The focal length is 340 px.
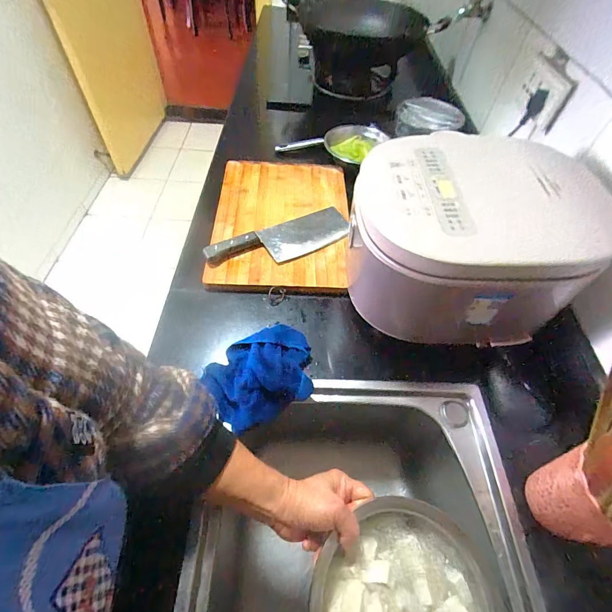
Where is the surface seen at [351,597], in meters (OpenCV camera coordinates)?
(0.047, 0.304, 0.354)

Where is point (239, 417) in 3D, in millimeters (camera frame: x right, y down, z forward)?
(-86, 143, 437)

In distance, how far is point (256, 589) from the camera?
1.605 ft

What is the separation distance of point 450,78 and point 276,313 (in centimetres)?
113.0

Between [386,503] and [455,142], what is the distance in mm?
490

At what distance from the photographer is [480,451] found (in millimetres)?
465

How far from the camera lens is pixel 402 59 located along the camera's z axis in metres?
1.159

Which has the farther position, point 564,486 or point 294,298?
point 294,298

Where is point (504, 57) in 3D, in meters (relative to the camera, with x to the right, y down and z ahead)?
(0.568, -0.712, 0.974)

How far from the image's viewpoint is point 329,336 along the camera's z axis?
530mm

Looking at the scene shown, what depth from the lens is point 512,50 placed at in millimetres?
934

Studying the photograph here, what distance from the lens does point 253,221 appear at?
0.672 metres

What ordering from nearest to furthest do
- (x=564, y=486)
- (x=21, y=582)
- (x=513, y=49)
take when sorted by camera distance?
(x=21, y=582)
(x=564, y=486)
(x=513, y=49)

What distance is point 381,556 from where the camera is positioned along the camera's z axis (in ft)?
1.251

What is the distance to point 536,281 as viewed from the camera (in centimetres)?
37.5

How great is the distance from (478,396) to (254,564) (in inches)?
16.11

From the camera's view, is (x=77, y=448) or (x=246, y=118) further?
(x=246, y=118)

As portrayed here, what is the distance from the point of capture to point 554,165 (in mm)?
466

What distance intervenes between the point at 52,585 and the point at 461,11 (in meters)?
1.326

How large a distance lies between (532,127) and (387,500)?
711mm

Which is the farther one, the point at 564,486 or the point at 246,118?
the point at 246,118

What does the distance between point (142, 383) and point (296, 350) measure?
0.232 metres

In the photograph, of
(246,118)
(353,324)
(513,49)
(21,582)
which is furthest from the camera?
(246,118)
